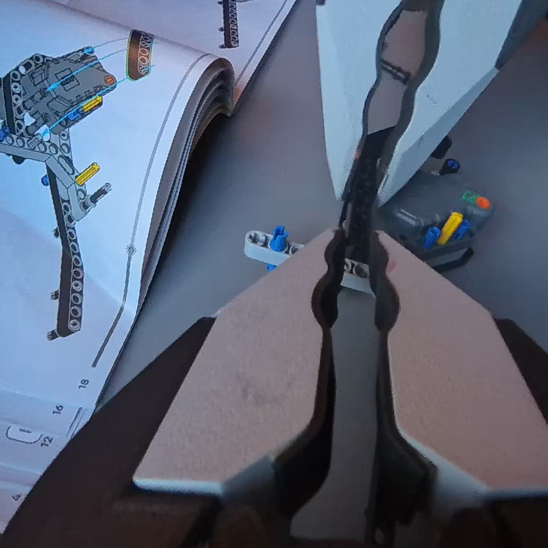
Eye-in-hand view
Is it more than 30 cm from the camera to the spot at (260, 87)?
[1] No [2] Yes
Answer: [1] No
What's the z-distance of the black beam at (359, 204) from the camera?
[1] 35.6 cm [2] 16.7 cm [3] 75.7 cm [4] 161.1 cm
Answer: [2] 16.7 cm
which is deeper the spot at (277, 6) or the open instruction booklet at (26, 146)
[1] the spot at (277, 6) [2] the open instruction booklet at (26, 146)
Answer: [1] the spot at (277, 6)
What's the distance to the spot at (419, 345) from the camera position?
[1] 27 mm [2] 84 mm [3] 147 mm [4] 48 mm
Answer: [2] 84 mm
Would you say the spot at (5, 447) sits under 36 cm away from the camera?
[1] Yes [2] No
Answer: [1] Yes
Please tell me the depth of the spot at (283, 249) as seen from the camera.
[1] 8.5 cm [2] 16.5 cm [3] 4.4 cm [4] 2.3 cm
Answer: [2] 16.5 cm
